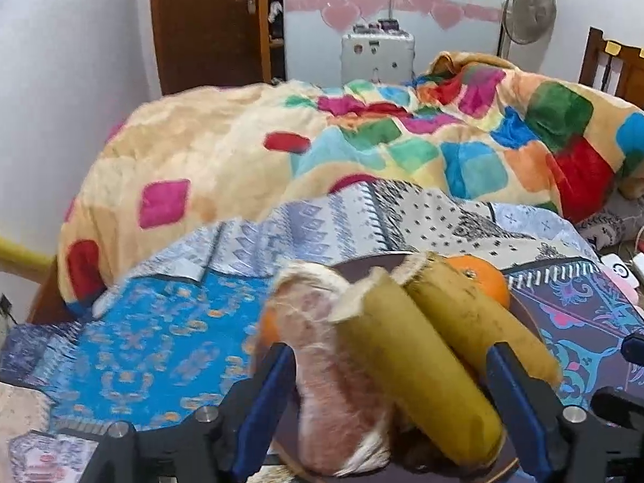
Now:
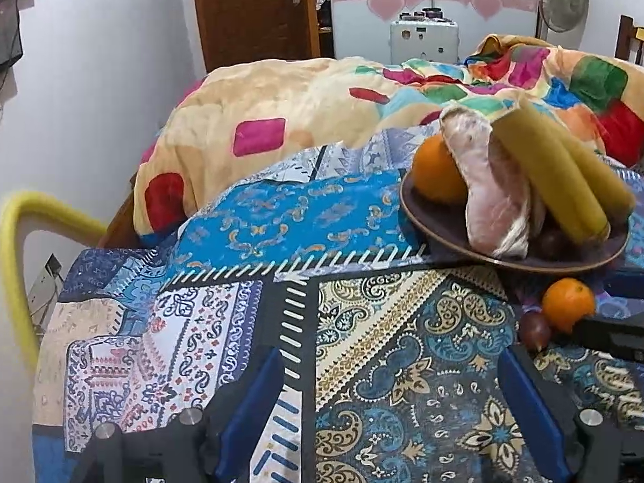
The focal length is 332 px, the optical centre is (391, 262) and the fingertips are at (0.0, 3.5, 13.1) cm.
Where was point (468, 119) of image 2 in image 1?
[310, 290]
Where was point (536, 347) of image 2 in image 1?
out of view
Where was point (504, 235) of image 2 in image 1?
[350, 456]
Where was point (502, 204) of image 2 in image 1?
[346, 422]
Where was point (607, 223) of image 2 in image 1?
[501, 434]
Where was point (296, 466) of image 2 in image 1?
out of view
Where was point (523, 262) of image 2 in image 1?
out of view
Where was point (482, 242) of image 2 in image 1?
[320, 467]
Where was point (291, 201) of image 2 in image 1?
[158, 338]
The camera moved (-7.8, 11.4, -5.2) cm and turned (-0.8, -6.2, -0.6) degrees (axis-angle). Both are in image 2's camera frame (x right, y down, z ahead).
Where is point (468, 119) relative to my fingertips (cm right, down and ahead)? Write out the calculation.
Same point in image 1: (310, 290)
Lens distortion: too large to triangulate
Depth ≈ 21.6 cm
Right of the camera ≈ 5.5 cm
Down from the camera ≈ -10.2 cm
From the fingertips = (right, down, depth) - fingertips = (5.5, -10.2, 21.6) - (0.0, 3.5, 13.1) = (5.5, -13.7, 8.5) cm
Between the fingers? no
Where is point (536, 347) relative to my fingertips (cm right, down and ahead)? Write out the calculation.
Same point in image 1: out of view, so can't triangulate
Depth ≈ 16.3 cm
Right of the camera ≈ 7.8 cm
Down from the camera ≈ 4.6 cm
From the fingertips = (right, down, depth) - fingertips = (7.8, 4.6, 16.3) - (0.0, 3.5, 13.1) = (7.8, 1.1, 3.2) cm
Between the fingers? no
